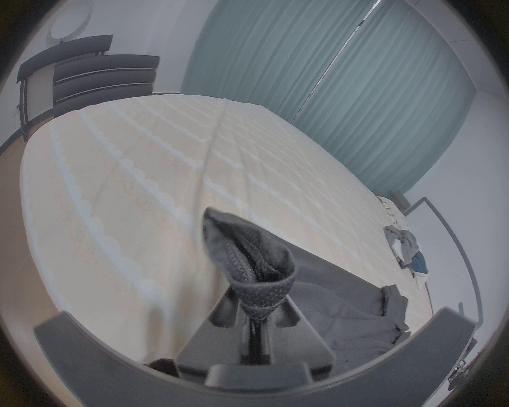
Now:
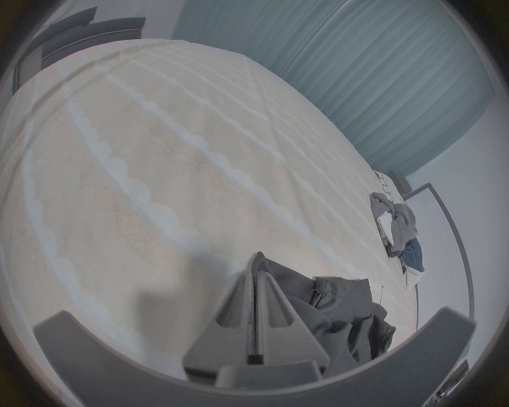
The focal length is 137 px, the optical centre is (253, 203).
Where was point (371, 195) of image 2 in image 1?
[385, 228]
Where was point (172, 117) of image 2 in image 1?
[323, 226]
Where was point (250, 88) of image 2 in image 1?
[313, 169]
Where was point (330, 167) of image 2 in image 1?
[365, 222]
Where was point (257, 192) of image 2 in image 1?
[359, 258]
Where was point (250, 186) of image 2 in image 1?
[357, 256]
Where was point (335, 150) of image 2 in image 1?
[360, 201]
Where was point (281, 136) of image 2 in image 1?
[347, 214]
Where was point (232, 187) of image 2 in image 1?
[355, 259]
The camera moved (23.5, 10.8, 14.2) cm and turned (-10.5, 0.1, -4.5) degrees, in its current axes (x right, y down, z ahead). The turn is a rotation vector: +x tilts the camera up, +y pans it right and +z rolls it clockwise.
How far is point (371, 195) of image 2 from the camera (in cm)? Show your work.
In image 1: (385, 228)
Lens distortion: too large to triangulate
Estimated depth ≈ 40.6 cm
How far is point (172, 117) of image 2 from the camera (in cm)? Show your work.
In image 1: (323, 226)
Lens distortion: too large to triangulate
Estimated depth ≈ 12.7 cm
